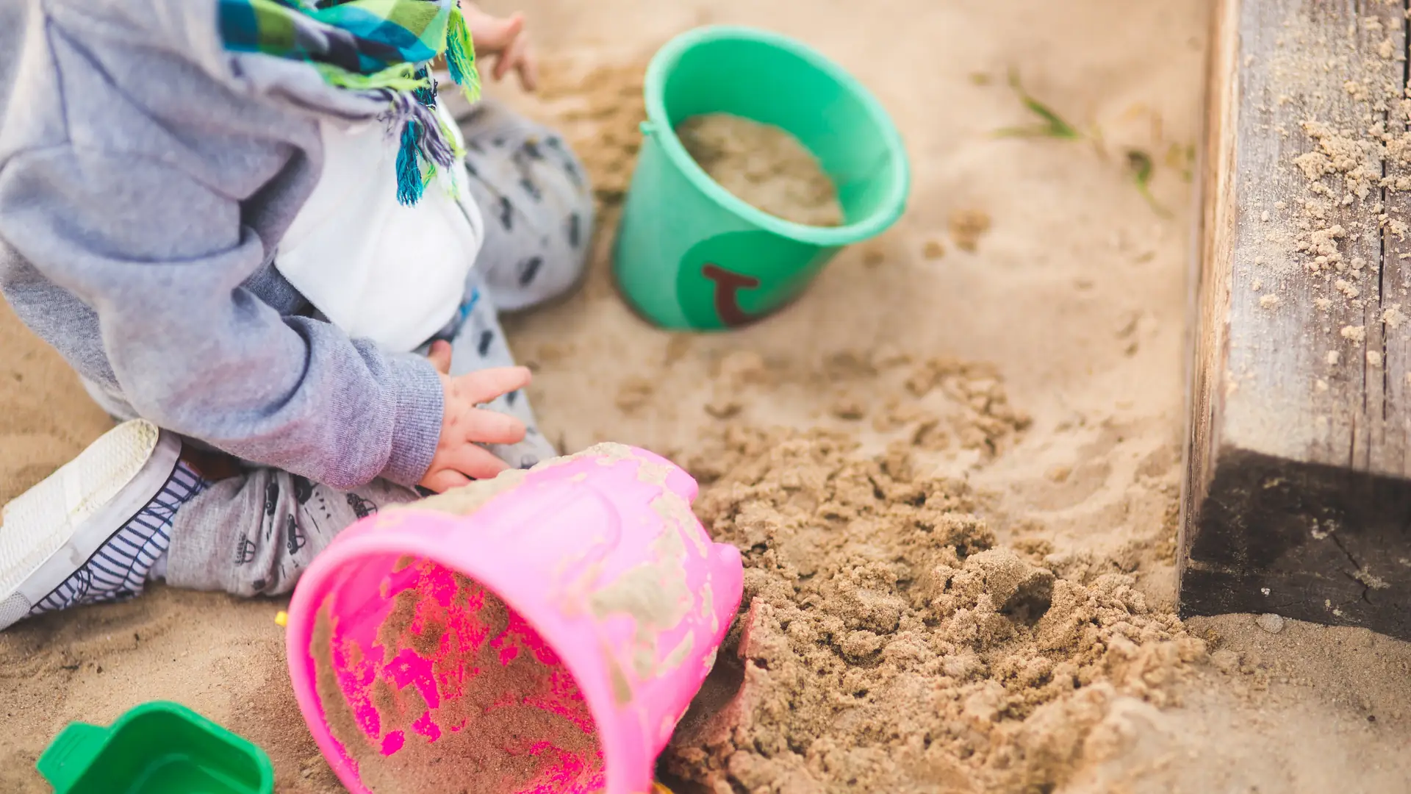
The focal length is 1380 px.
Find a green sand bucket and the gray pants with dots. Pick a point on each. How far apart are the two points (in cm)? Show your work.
Green sand bucket: pixel (713, 225), depth ≈ 78.2 cm
Gray pants with dots: pixel (505, 276), depth ≈ 83.5 cm
Difference across the image ≈ 12.7 cm
Depth difference = 83.5 - 78.2 = 5.3 cm
Total distance = sqrt(difference across the image^2 + depth difference^2) = sqrt(12.7^2 + 5.3^2) = 13.8 cm
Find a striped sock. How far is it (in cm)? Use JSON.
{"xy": [127, 550], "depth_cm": 69.0}
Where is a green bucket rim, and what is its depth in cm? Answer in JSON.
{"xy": [731, 198], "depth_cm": 75.9}
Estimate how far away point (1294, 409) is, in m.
0.591
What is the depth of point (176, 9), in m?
0.533
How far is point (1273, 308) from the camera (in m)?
0.619
